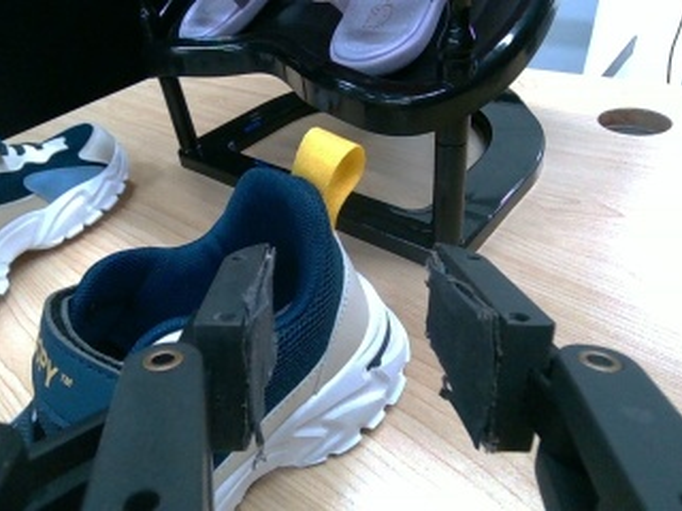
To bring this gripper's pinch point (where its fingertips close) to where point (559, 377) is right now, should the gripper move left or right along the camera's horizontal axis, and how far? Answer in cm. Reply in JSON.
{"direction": "right", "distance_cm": 2.9}

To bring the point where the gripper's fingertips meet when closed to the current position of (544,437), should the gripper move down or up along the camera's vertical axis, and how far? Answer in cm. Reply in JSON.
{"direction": "down", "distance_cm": 2.1}

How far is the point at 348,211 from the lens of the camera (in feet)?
0.99

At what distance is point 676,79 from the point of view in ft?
5.24

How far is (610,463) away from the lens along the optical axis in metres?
0.05

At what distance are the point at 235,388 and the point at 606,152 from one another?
357 millimetres

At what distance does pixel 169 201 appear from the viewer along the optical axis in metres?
0.36

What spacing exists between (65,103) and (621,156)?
25.20 inches

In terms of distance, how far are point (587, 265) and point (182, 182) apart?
298mm

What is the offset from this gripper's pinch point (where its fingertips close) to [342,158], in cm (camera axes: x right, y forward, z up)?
(-0.2, 4.7, 4.0)

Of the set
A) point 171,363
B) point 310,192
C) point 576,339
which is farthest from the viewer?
point 576,339

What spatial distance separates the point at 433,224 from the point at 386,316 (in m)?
0.08

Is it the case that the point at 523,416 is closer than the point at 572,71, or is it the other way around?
the point at 523,416

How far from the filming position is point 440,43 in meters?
0.20

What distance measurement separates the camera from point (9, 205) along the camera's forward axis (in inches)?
11.66

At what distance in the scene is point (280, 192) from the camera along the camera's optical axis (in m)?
0.16

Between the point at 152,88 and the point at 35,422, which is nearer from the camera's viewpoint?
the point at 35,422

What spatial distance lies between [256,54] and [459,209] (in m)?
0.15

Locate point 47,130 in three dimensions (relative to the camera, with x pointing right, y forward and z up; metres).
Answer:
(-0.330, 0.498, 0.140)

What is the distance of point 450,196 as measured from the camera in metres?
0.24

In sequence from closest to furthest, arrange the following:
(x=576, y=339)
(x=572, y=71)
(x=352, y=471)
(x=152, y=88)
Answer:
(x=352, y=471) → (x=576, y=339) → (x=152, y=88) → (x=572, y=71)

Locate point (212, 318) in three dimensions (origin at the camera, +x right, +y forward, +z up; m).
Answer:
(-0.021, 0.075, -0.010)

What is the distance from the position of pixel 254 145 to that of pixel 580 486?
15.30 inches

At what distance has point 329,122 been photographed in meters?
0.43

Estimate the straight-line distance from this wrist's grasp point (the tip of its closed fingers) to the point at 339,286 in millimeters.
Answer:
51

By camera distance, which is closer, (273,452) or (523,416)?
(523,416)

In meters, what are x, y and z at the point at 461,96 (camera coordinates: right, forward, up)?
(0.052, 0.205, 0.069)
